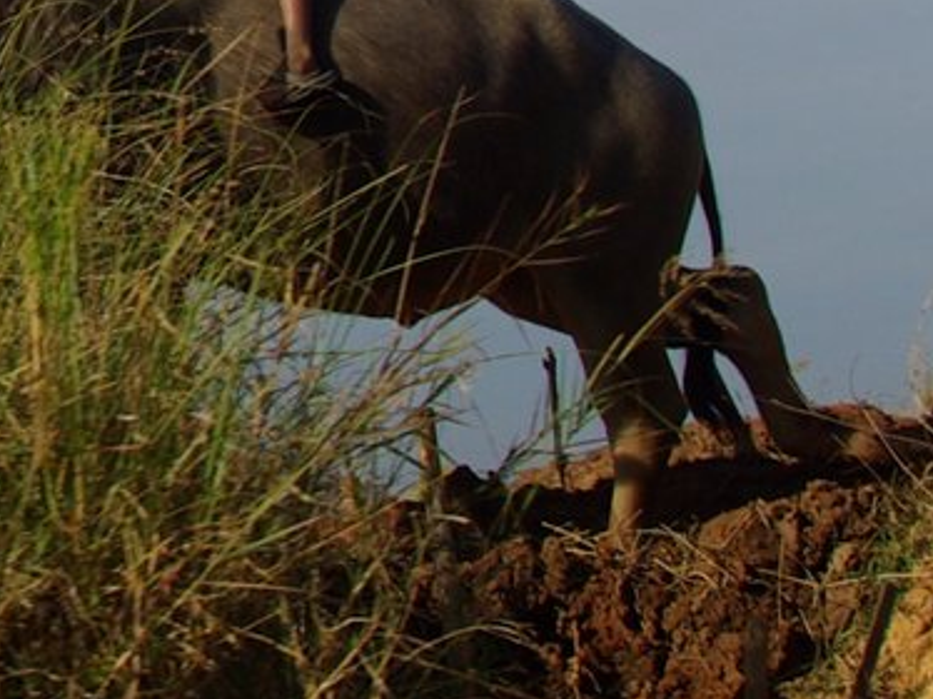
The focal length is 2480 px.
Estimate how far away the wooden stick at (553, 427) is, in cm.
540.6
